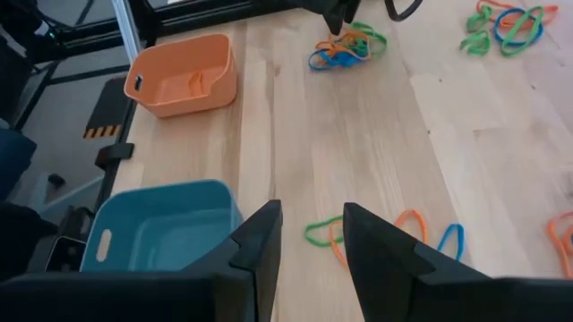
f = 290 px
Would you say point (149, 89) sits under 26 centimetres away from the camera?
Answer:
No.
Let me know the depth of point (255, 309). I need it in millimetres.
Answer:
61
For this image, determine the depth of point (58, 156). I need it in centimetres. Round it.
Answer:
165
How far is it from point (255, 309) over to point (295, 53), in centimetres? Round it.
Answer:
45
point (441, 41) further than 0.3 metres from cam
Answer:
Yes.
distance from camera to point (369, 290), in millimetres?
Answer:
80
